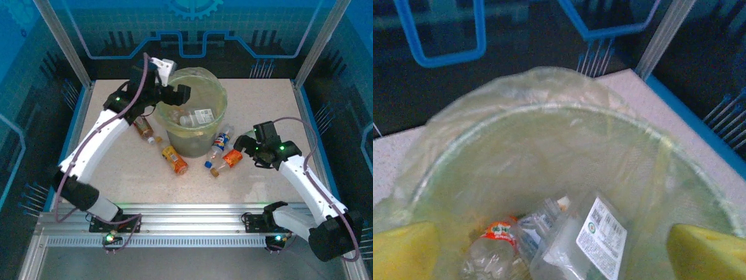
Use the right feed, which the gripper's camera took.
Q: Measure the sideways offset of the white-label bottle at (595,243) from the jaws. Report lengths in centimeters. Digits only. Use signs: + is left.
A: -4.7
Q: Compute the distance along the gripper's forward axis from the finger tips to the white-label bottle at (595,243). Report lengths in centimeters. Digits only.
A: 11.7
Q: Which way is the red-label bottle at (495,246), left or right of the gripper jaws?
A: left
Q: camera to the red-label bottle at (495,246) distance pls
Report lengths in centimeters. Digits only.
A: 28.2
